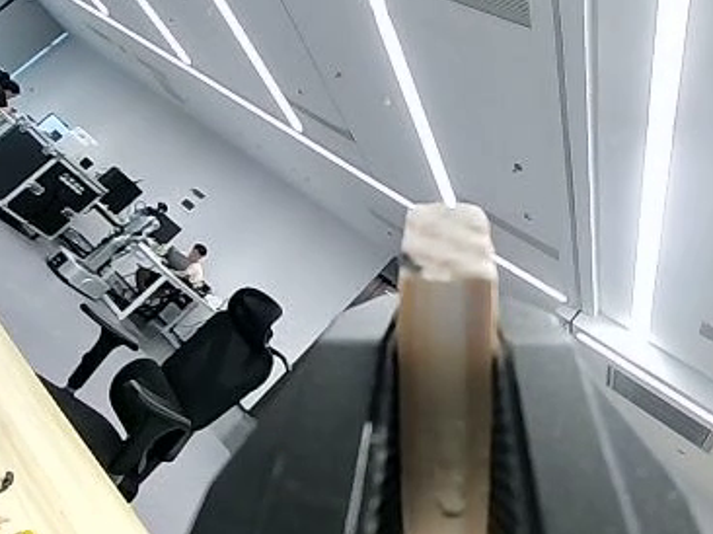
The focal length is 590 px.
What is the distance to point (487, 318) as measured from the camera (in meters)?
0.07

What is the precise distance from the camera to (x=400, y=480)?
0.258ft

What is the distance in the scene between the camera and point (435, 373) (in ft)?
0.25

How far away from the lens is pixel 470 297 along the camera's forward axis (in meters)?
0.07

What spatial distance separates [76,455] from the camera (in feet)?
3.17
